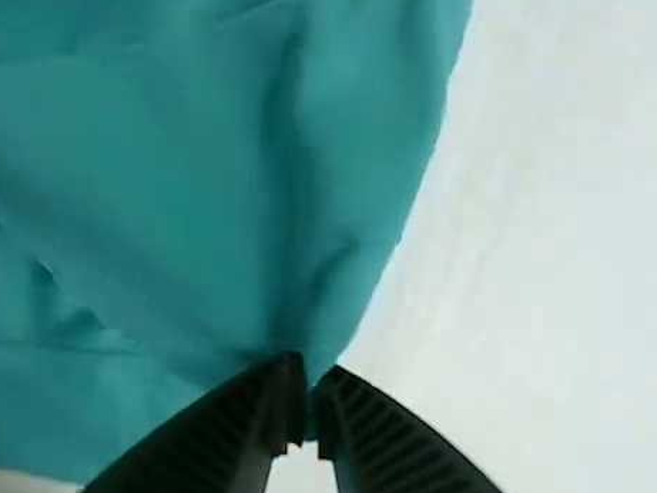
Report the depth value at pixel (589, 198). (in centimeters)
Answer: 23.7 cm.
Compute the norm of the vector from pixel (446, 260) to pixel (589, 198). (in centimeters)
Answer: 5.5 cm.
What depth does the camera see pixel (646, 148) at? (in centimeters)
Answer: 23.3 cm.
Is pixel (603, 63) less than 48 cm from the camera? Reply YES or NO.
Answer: YES.
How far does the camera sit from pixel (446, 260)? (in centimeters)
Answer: 24.0 cm.
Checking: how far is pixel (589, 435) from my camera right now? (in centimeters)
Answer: 26.4 cm.
